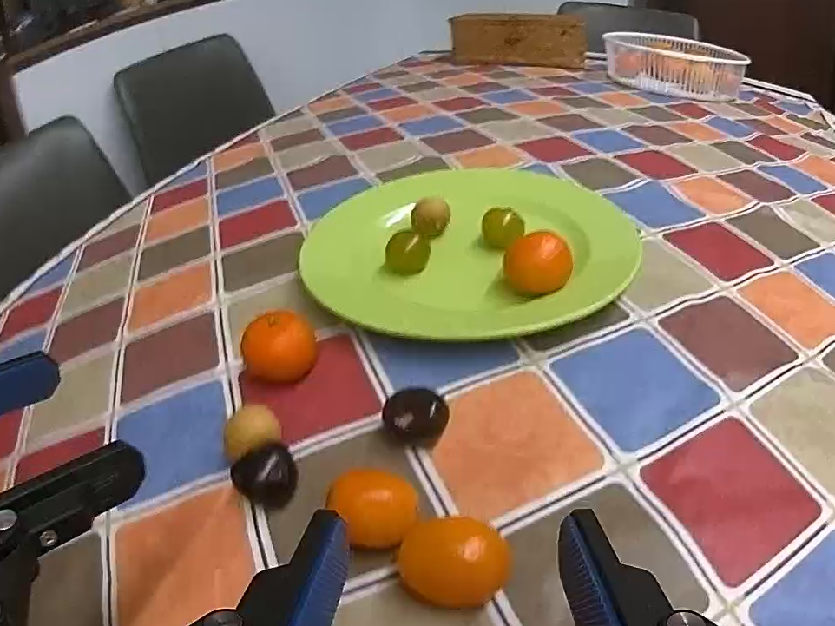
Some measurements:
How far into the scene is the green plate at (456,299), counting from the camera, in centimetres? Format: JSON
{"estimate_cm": 30.9}
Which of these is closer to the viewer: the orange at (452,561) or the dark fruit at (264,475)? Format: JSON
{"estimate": "orange"}
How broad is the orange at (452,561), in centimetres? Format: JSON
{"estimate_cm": 3.8}
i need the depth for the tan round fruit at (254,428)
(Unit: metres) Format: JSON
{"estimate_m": 0.222}
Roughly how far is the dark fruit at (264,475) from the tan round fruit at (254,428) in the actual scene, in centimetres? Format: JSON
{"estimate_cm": 2.6}
